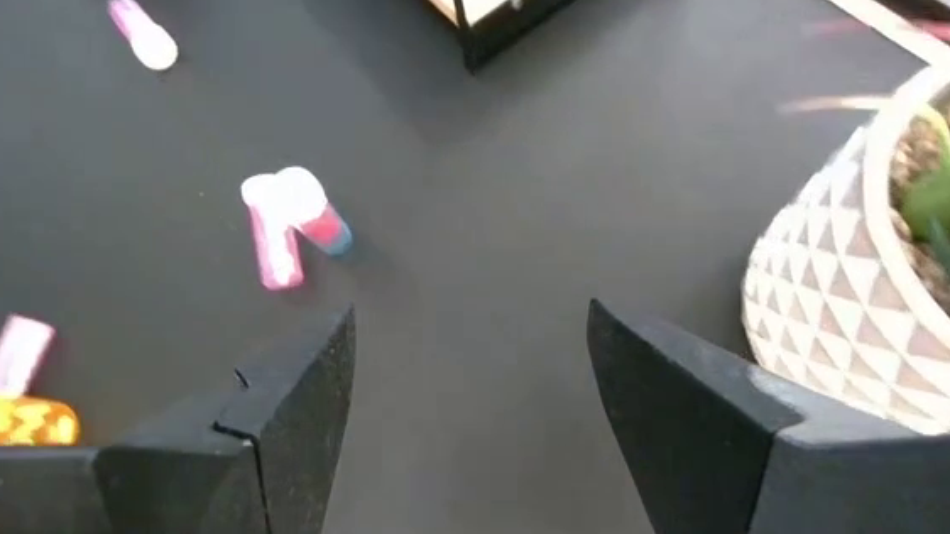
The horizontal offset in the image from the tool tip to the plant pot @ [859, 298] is 124 mm to the right.
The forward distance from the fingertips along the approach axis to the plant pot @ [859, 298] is 58 mm.
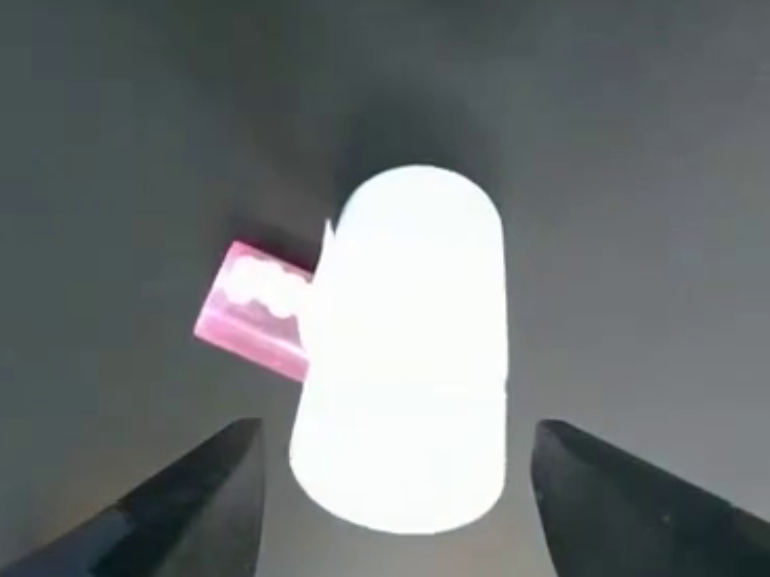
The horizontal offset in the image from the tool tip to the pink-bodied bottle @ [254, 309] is 28 mm to the left.
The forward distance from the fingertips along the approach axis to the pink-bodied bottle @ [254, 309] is 39 mm.
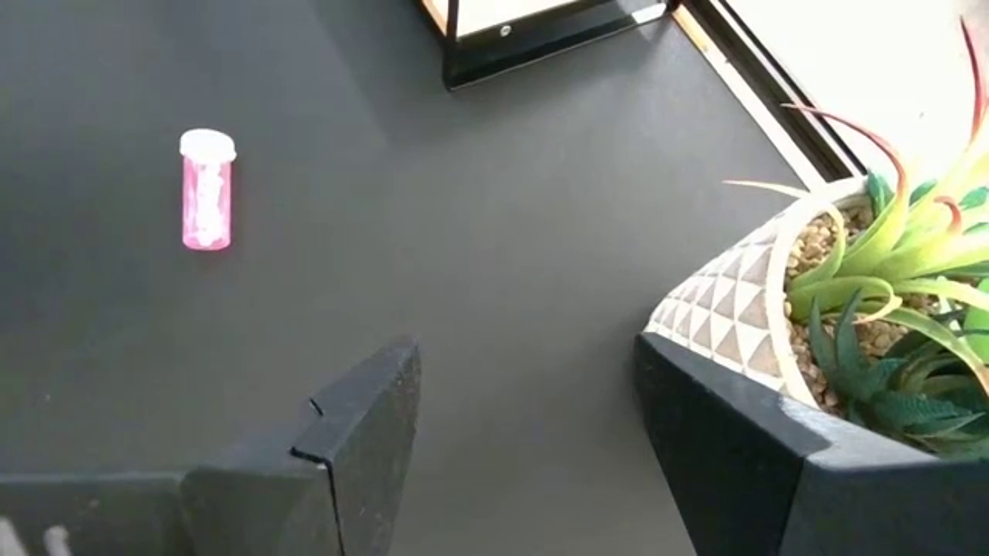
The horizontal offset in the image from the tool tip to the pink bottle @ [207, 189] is 165 mm to the left.
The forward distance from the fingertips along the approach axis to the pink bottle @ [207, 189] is 175 mm.
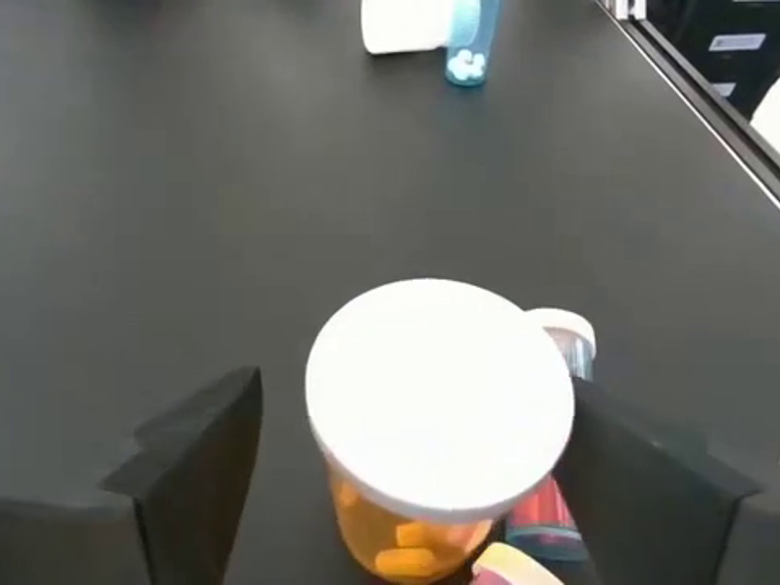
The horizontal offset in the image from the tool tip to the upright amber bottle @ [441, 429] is 4 mm to the right.
